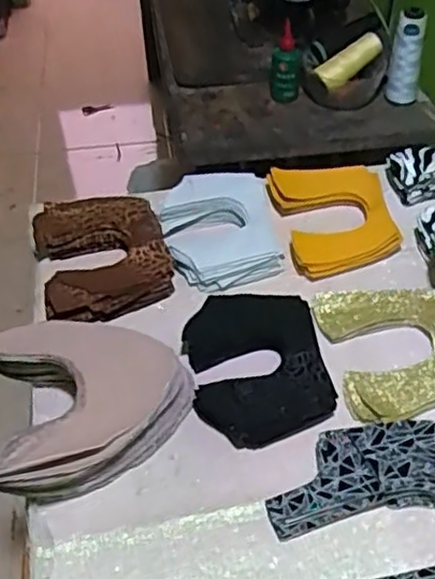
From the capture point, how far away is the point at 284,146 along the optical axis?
1016mm

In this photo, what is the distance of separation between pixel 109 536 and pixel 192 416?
5.02 inches

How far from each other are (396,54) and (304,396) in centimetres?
59.3

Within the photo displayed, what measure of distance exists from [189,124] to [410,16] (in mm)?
363

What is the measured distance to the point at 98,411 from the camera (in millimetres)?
608

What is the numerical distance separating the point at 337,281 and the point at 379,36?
1.488ft

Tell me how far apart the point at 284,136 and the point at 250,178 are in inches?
7.90

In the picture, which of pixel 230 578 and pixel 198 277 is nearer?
pixel 230 578

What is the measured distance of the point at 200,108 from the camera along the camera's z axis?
1067mm

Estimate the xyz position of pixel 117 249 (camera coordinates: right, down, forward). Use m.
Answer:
(-0.116, -0.047, 0.825)

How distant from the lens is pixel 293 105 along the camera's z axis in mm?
1077

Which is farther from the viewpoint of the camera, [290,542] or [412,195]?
[412,195]

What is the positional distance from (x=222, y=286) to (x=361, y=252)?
16.5 cm

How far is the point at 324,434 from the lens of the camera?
0.634m

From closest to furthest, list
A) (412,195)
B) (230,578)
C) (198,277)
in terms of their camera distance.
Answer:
(230,578) → (198,277) → (412,195)

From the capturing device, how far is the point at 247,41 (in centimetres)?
116.0

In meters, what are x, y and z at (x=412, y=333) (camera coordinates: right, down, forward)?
(0.203, 0.046, 0.725)

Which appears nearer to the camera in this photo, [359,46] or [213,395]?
[213,395]

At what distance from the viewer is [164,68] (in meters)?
1.176

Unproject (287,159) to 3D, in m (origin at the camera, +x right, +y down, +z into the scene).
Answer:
(0.102, -0.191, 1.015)

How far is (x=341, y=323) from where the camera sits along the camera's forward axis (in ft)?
2.426

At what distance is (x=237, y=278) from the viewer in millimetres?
784

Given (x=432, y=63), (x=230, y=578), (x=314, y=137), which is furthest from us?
(x=432, y=63)
